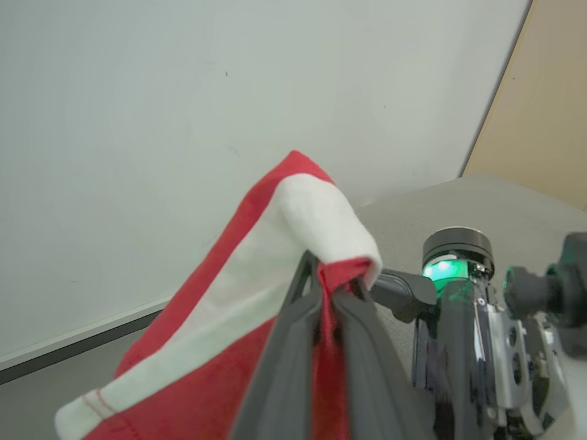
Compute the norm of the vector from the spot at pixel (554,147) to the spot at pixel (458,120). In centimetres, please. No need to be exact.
40 cm
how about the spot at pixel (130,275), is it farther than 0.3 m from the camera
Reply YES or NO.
YES
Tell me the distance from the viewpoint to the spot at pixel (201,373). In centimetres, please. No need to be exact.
12 cm
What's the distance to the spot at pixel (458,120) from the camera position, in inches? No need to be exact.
51 in
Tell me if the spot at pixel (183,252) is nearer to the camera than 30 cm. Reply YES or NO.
NO
